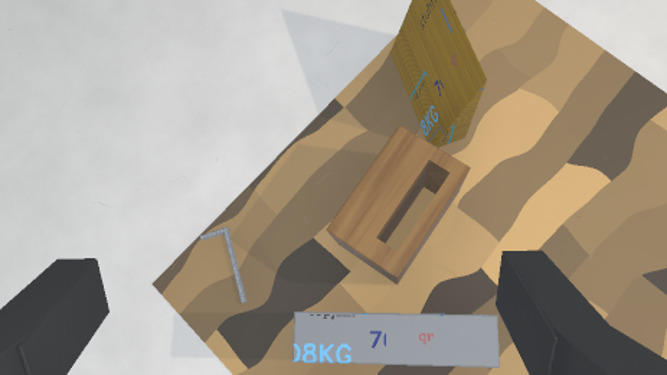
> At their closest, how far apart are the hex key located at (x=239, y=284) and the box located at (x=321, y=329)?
5.1 cm
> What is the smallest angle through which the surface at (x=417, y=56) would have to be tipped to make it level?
74 deg
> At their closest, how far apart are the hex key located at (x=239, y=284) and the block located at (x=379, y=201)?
7.4 cm
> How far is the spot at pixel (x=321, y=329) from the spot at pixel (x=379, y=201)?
8.1 cm
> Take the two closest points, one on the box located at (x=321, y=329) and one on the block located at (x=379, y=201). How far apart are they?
1.9 cm
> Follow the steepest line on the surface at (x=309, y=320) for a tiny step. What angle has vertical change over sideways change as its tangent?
1 deg
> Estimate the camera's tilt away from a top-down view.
16 deg
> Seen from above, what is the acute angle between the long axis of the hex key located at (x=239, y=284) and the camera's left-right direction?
73 deg
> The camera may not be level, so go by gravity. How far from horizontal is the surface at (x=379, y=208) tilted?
0 deg
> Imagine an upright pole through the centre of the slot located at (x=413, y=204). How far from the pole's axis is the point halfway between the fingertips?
6.4 cm
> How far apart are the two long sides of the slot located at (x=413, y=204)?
1.5 cm
